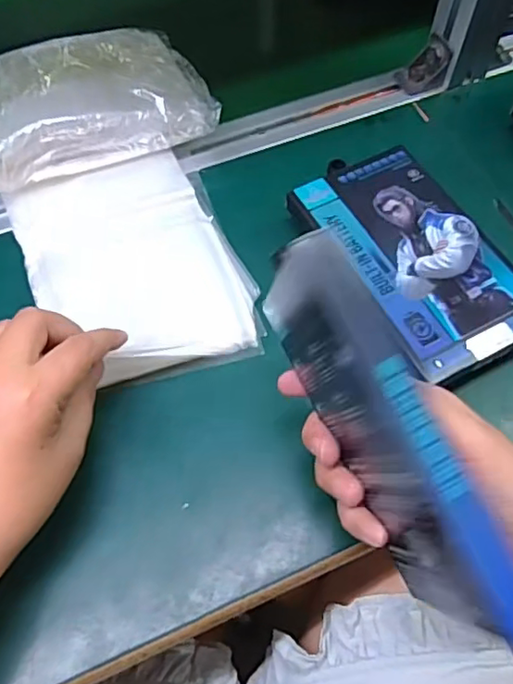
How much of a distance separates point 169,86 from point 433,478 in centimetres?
34.8

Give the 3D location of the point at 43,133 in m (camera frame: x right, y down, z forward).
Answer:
(-0.148, -0.144, 0.400)

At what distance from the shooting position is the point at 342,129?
19.13 inches

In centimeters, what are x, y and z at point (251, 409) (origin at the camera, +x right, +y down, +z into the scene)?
(-0.3, 4.1, 35.7)

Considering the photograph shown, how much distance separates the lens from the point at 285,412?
35.6 cm

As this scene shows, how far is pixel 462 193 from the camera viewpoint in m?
0.448

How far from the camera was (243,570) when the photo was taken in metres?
0.316

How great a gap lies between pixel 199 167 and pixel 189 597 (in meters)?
0.305

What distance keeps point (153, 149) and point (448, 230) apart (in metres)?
0.229

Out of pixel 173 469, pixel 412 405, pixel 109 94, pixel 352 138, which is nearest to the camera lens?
pixel 412 405

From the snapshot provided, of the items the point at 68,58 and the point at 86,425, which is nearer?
the point at 86,425

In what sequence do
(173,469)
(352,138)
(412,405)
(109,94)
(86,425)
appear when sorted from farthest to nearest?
1. (352,138)
2. (109,94)
3. (173,469)
4. (86,425)
5. (412,405)

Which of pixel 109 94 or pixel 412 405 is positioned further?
pixel 109 94

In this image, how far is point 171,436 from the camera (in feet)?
1.152

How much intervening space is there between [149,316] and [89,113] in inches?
6.08

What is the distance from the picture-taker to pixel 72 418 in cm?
30.5

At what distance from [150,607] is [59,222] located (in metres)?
0.260

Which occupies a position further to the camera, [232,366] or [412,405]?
[232,366]

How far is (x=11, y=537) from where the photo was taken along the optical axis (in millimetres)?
271

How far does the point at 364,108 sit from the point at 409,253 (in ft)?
0.612

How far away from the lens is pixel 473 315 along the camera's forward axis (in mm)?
352

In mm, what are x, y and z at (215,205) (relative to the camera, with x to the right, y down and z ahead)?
(-31, -103, 440)

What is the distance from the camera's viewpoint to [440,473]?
0.211m
